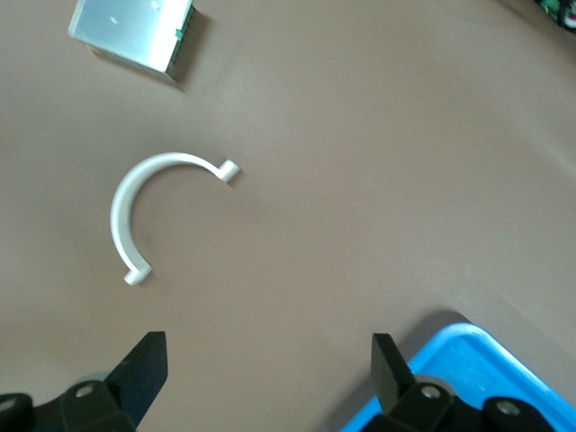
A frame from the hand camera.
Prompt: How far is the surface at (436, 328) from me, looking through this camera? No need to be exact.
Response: 41 centimeters.

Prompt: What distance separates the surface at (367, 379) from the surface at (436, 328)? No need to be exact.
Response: 10 centimeters.

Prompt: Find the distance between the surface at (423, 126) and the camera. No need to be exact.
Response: 41 centimeters.

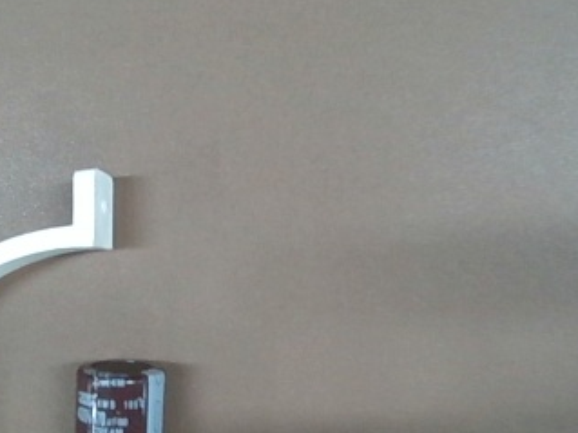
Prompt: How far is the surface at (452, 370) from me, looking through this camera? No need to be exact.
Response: 25 centimeters.

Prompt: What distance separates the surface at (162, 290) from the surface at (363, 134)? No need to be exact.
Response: 9 centimeters.

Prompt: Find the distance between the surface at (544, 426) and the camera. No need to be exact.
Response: 25 centimeters.

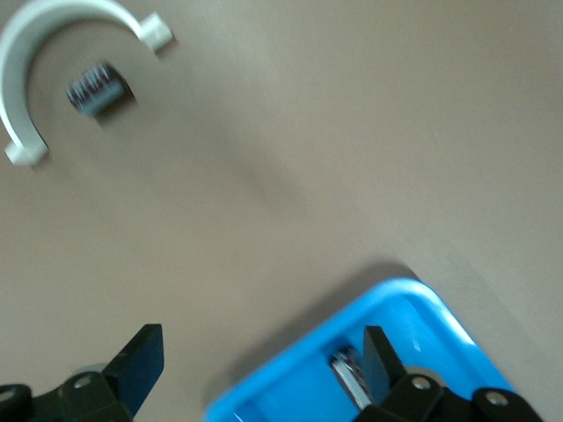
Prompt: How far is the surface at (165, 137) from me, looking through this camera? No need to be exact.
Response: 33 centimeters.

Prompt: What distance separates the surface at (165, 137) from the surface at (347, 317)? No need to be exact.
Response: 24 centimeters.

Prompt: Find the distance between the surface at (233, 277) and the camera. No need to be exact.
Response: 34 centimeters.

